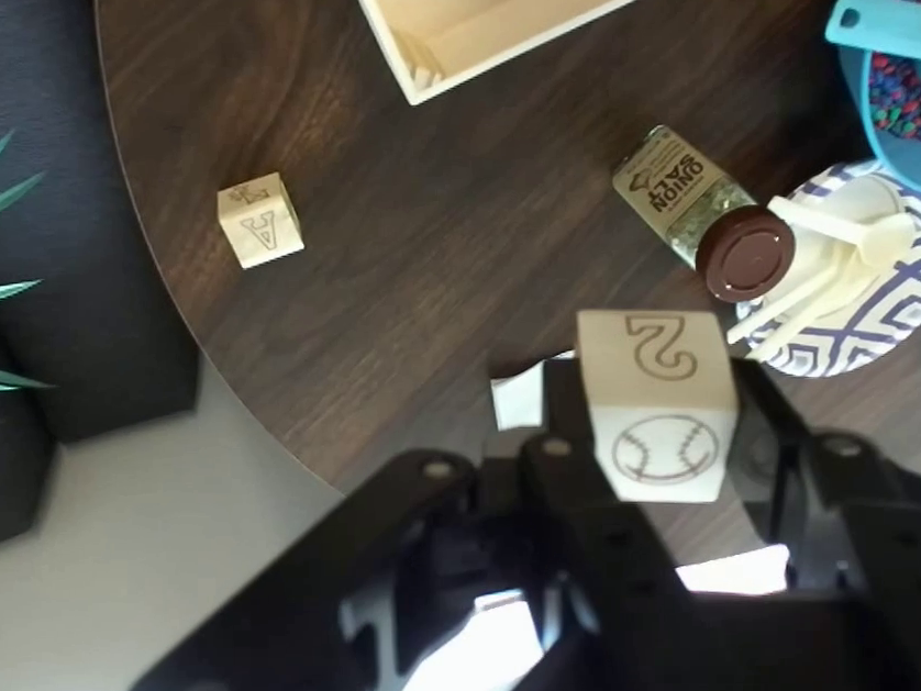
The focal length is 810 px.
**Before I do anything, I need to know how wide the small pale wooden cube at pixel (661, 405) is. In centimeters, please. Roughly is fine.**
Somewhere near 3 cm.

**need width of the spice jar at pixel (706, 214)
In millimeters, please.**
Roughly 42 mm.

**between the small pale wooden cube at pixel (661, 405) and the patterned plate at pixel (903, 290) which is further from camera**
The patterned plate is farther.

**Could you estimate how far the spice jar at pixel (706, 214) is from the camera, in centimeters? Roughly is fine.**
Estimated at 37 cm.

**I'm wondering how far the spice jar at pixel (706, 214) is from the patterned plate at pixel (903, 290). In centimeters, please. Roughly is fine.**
approx 20 cm

